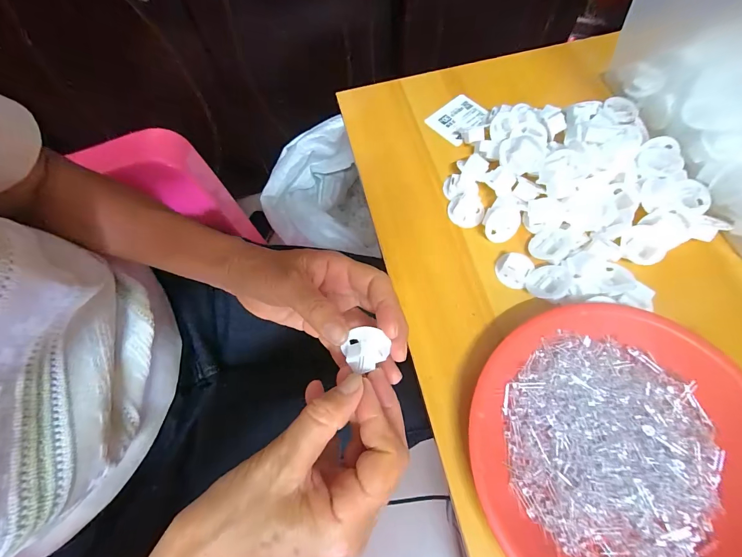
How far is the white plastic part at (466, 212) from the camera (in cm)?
31.8
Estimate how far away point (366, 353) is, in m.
0.214
